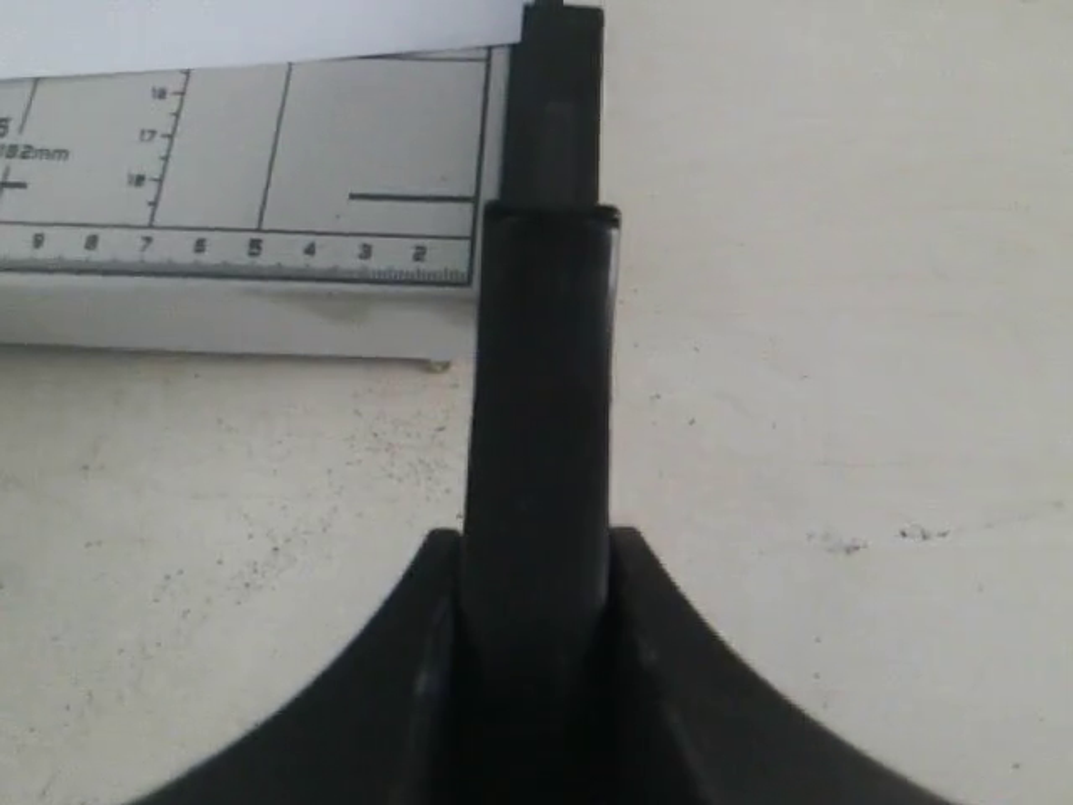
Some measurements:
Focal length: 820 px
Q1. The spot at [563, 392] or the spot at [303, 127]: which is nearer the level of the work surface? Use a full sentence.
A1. The one that's lower is the spot at [303, 127].

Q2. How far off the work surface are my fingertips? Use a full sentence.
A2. The fingertips are 4.6 cm off the work surface.

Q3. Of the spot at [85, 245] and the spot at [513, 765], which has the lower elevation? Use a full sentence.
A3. The one that's lower is the spot at [85, 245].

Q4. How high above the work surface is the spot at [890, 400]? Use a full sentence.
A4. The spot at [890, 400] is 0.0 cm above the work surface.

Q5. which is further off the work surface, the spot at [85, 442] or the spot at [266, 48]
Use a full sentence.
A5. Of the spot at [85, 442] and the spot at [266, 48], the spot at [266, 48] is higher.

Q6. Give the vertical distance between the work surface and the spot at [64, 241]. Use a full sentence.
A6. Relative to the work surface, the height of the spot at [64, 241] is 3.8 cm.

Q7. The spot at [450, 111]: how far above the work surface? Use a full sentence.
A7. Relative to the work surface, the height of the spot at [450, 111] is 3.8 cm.

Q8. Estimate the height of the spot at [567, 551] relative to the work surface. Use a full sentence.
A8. Measured up from the work surface, the spot at [567, 551] is at 7.7 cm.

